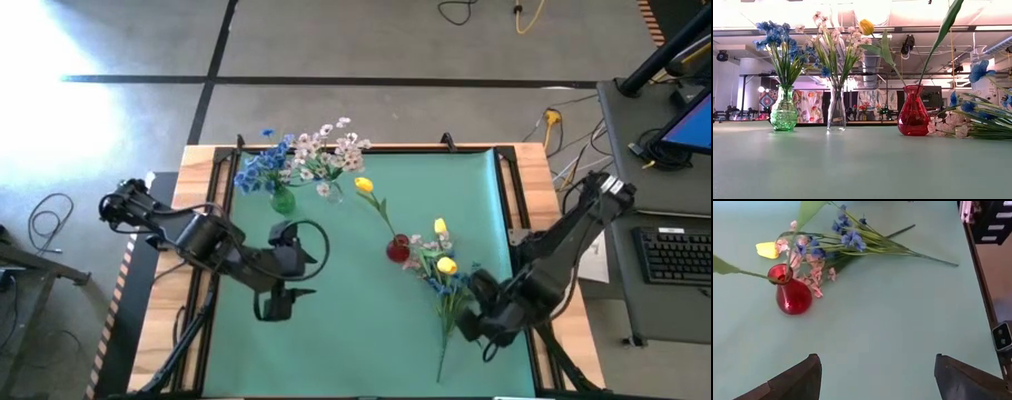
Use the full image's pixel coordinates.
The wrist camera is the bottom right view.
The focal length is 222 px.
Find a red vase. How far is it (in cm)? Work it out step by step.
Location: (792, 296)
Opposite edges: (776, 293), (804, 283)
Size in the image = √((804 - 776)² + (293 - 283)²) = 30 px
True size ≈ 5.4 cm
Distance from the camera = focal length · true size / size in the image = 222 · 5.4 / 30 = 40.0 cm
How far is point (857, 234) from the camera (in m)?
0.438
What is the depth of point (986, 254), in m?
1.556
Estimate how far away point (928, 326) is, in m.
0.430
